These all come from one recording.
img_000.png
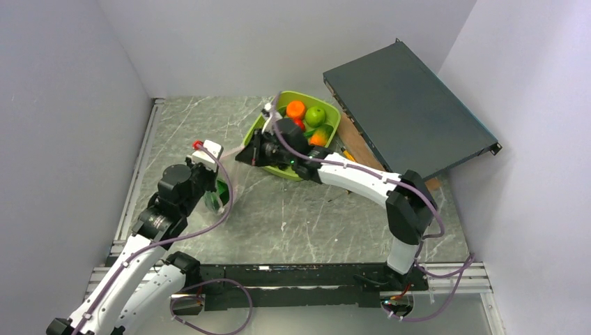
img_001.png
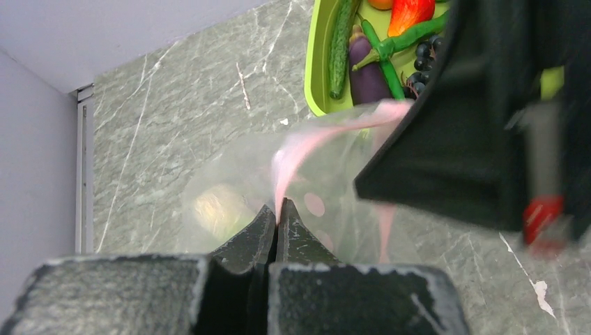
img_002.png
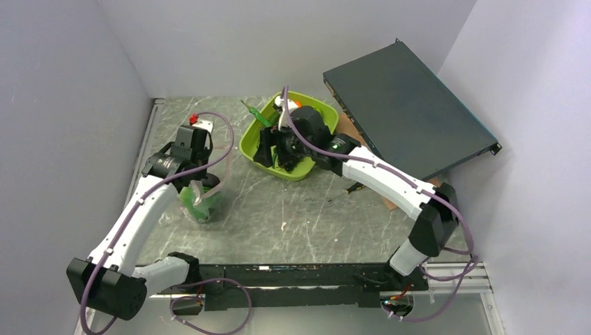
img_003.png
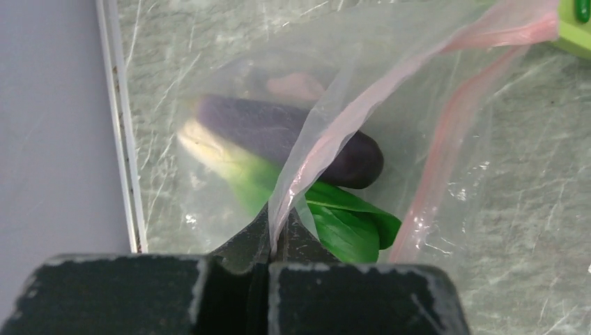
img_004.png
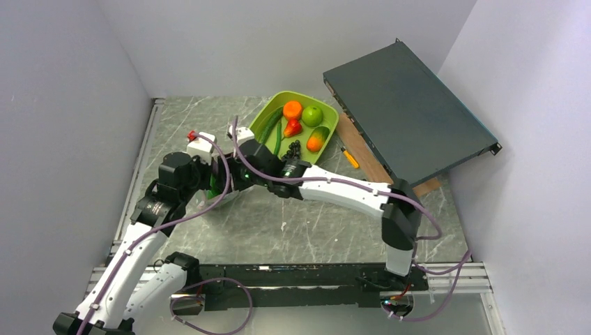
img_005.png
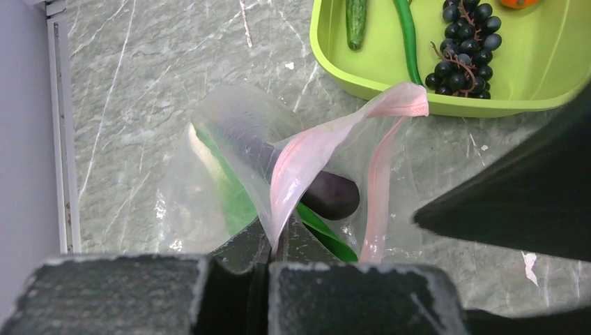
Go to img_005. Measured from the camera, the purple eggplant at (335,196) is 10.3 inches away.
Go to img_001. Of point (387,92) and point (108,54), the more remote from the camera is point (108,54).
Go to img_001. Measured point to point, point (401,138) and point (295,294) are 4.6 inches apart.
